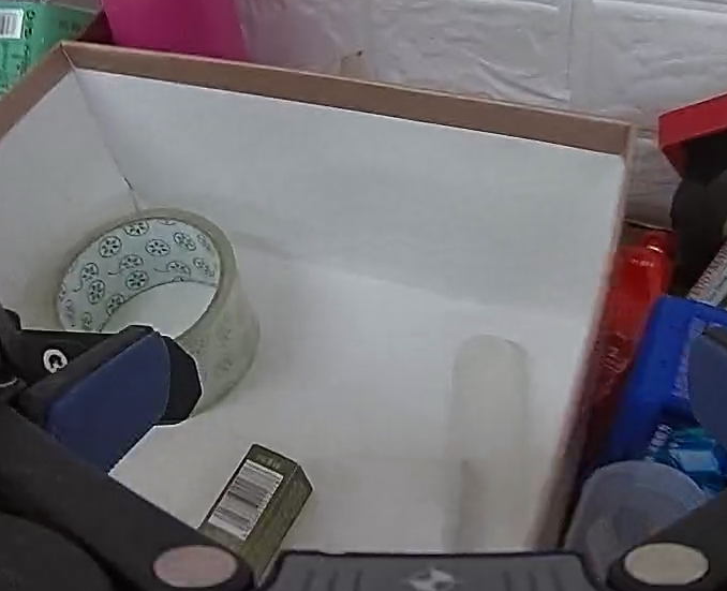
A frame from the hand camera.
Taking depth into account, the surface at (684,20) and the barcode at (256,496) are 0.266 m apart.
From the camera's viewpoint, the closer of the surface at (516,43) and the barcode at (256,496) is the barcode at (256,496).
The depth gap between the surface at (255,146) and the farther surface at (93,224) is 0.057 m.
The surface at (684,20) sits 0.316 m from the camera.
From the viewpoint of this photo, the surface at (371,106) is 0.298 m away.
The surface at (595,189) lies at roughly 0.281 m from the camera.
